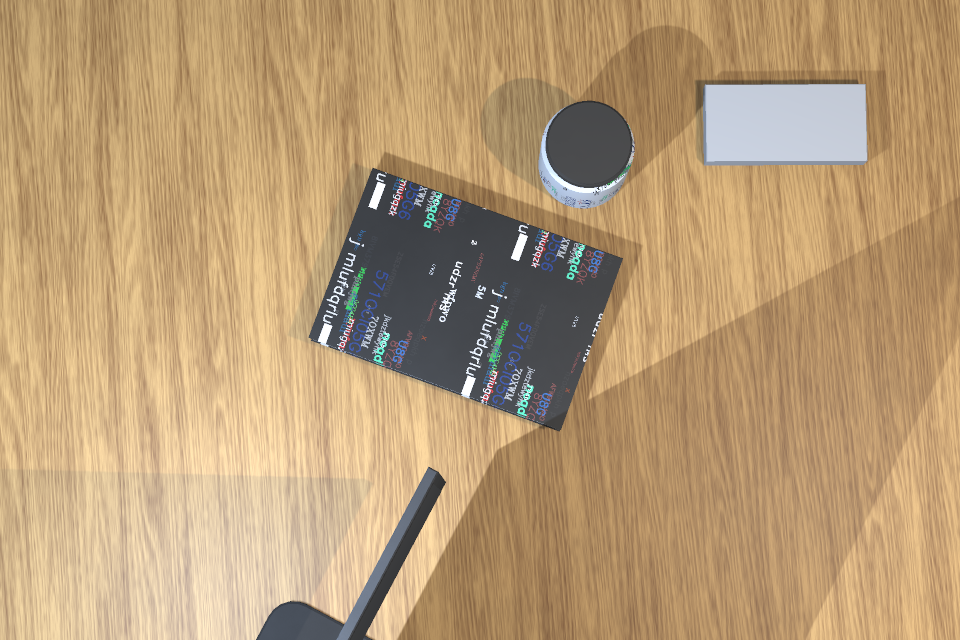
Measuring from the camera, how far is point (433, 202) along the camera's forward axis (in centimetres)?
182.7

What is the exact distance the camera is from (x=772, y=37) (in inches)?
73.83

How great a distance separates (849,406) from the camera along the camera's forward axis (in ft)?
6.03

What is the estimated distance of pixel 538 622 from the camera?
1.82 m

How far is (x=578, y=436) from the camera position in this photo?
1836 mm

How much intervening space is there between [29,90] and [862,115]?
2.578ft

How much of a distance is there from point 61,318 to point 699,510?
0.62 m

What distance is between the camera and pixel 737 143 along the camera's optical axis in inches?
72.49

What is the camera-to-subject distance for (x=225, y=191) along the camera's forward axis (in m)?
1.86

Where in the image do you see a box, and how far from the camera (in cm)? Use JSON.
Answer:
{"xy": [785, 124], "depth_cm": 184.3}

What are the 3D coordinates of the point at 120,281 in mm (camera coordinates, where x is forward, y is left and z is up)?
(1850, 337, 36)

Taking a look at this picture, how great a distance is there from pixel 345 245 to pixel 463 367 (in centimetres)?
15.7

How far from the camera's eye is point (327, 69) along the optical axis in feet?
6.14

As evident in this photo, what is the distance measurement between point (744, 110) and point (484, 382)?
35.3cm

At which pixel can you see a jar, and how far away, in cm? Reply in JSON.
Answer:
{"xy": [585, 154], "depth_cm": 175.0}

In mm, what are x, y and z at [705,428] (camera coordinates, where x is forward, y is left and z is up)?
(1836, -210, -101)
